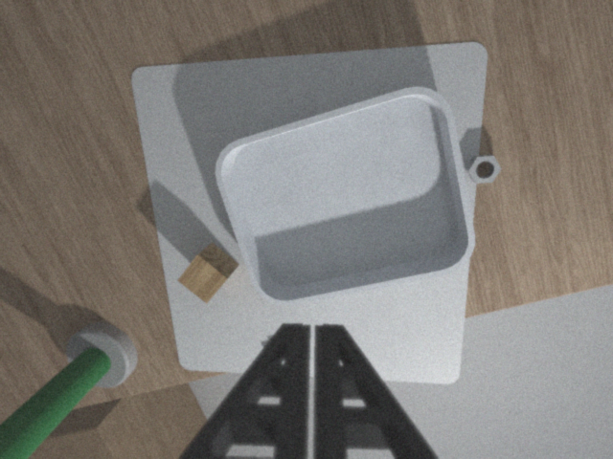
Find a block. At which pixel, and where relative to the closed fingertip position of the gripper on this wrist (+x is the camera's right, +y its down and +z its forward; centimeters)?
(208, 272), offset (-10.8, 2.2, 30.5)

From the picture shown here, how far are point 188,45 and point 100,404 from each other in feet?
4.050

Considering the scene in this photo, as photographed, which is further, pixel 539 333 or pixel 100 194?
pixel 539 333

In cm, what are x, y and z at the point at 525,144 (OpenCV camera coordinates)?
(21.3, -8.2, 35.1)

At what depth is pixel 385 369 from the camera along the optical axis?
0.443 meters

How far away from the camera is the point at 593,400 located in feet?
4.171

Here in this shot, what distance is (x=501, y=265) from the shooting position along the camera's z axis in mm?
388

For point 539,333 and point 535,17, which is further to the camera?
point 539,333

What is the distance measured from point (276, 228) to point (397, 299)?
16.2 cm

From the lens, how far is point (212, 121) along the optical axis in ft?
1.261

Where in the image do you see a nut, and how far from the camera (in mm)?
[488, 175], 354 mm

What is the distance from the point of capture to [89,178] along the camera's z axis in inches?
16.69

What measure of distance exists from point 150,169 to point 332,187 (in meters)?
0.208

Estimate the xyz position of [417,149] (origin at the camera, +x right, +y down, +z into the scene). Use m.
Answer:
(0.111, -0.080, 0.362)

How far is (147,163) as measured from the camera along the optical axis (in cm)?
40.7

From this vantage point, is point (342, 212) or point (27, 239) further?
point (27, 239)

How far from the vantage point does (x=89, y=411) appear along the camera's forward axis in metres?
1.153

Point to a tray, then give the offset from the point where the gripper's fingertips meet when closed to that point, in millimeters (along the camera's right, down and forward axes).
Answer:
(350, 199), offset (45, -56, 301)

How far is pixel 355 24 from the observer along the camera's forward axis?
340 mm

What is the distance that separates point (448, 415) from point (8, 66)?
1578mm
